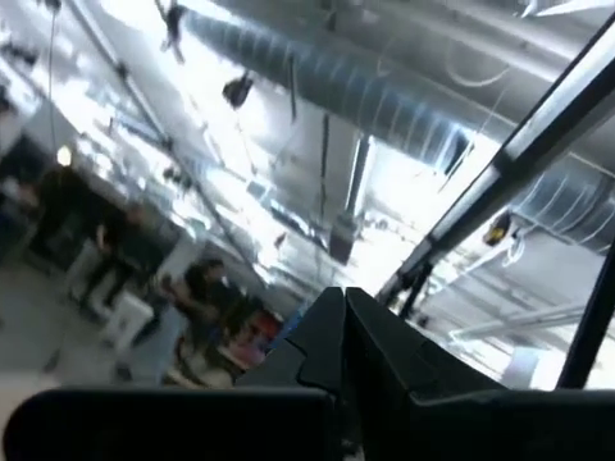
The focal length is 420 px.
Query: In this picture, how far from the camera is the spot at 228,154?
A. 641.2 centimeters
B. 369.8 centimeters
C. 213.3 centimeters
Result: B. 369.8 centimeters
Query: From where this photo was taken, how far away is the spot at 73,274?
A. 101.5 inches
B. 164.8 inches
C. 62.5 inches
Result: B. 164.8 inches
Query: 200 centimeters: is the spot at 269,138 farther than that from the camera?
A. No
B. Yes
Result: B. Yes
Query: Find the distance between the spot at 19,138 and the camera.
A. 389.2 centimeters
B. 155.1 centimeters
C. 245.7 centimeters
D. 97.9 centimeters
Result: A. 389.2 centimeters
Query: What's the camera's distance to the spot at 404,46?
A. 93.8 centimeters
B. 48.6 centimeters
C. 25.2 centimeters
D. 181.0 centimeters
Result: D. 181.0 centimeters
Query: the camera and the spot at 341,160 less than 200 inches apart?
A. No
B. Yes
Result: B. Yes
